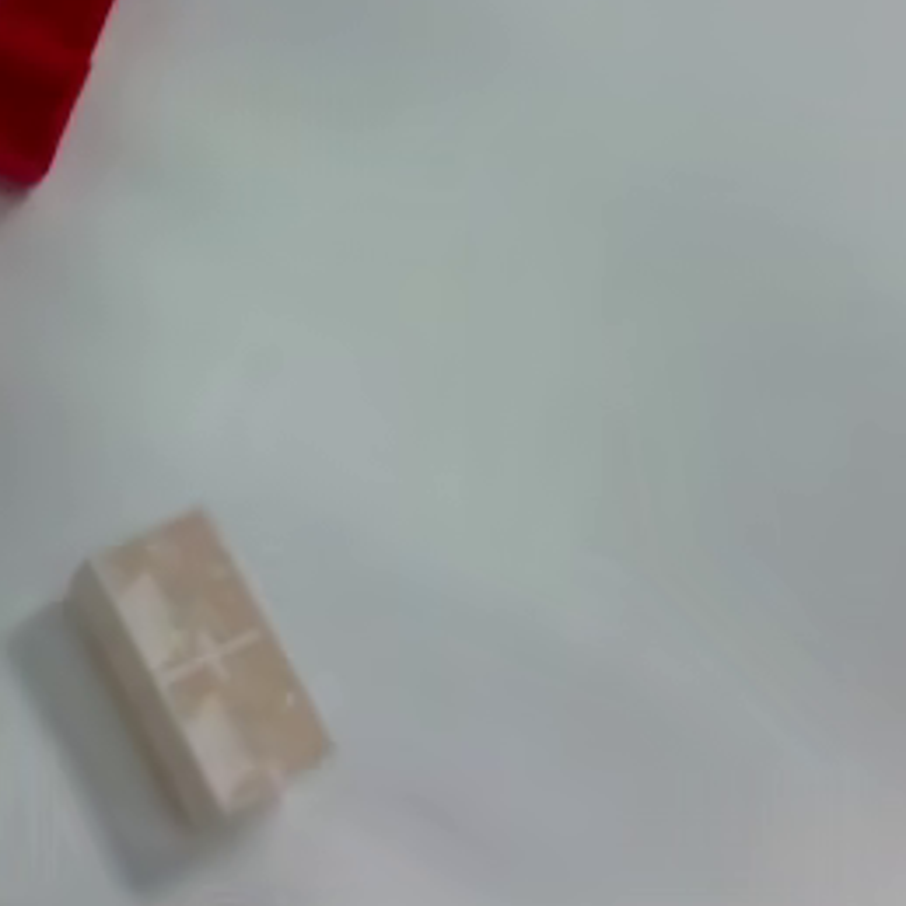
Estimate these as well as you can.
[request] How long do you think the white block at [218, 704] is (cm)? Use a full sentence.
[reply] The true length of the white block at [218, 704], not its pixel size, is 3.2 centimetres.
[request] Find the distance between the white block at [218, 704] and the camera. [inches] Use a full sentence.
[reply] The white block at [218, 704] sits 9.2 inches from the camera.
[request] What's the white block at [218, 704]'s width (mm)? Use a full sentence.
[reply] The estimated width of the white block at [218, 704] is 19 millimetres.
